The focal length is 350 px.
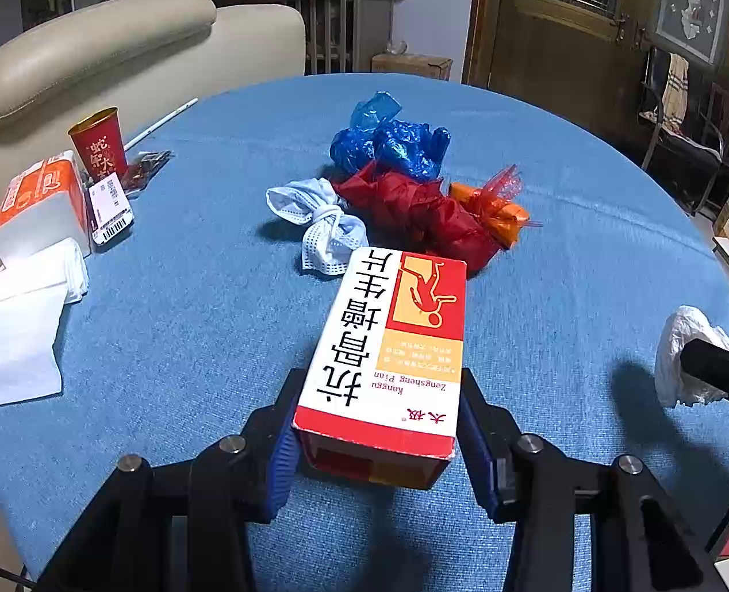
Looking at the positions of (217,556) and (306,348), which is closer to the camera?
(217,556)

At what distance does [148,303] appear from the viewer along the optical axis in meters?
0.217

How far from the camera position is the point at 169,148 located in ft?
1.302

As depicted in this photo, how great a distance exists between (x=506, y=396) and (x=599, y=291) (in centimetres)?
12.9

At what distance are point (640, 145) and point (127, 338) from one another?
10.120 feet

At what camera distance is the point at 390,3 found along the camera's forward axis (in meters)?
1.795

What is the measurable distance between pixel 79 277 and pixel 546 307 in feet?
1.153

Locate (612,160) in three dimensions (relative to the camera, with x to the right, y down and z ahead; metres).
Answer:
(0.380, -0.208, 0.416)

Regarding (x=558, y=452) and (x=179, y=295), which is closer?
(x=558, y=452)

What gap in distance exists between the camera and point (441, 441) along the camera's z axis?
0.090 m

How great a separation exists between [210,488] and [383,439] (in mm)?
48

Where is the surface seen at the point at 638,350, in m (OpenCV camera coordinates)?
(0.191, 0.039, 0.191)

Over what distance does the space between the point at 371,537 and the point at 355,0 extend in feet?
7.116

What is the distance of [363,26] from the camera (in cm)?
161.9

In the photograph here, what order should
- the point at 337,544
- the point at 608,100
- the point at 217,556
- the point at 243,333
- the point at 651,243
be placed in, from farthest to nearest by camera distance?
the point at 608,100 → the point at 651,243 → the point at 243,333 → the point at 337,544 → the point at 217,556

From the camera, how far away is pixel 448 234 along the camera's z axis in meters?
0.224

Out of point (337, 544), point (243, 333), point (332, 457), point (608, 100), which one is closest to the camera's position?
point (332, 457)

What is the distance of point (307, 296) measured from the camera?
22.4cm

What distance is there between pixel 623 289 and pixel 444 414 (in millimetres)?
232

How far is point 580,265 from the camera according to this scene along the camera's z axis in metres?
0.246

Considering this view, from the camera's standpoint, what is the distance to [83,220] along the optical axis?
0.250m

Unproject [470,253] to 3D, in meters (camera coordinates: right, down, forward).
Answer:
(0.070, -0.028, 0.225)
